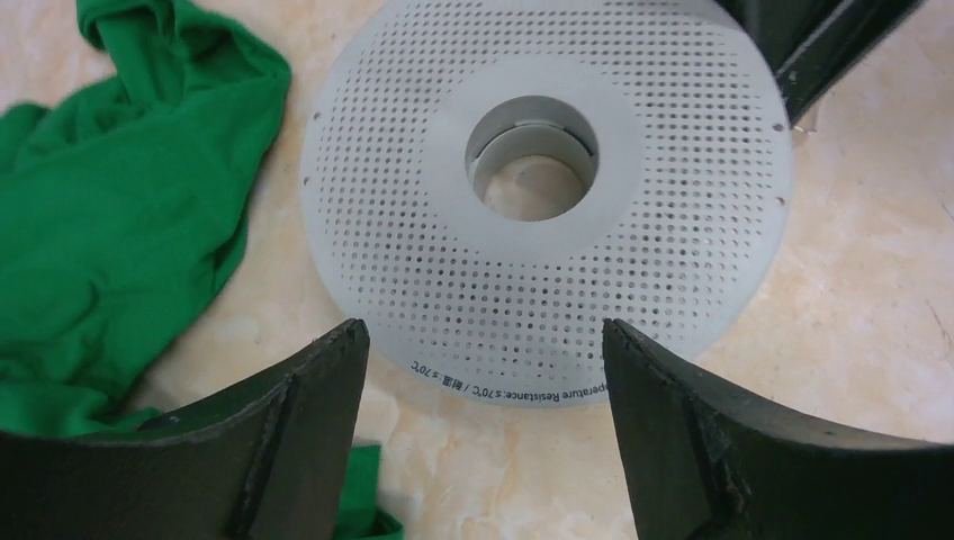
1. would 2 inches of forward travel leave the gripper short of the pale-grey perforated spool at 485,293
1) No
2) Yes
1
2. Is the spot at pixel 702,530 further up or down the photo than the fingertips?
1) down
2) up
1
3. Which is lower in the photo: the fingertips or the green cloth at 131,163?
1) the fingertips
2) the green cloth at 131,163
1
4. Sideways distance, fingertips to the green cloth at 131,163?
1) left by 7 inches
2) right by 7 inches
1
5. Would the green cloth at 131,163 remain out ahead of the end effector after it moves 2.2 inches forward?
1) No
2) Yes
2
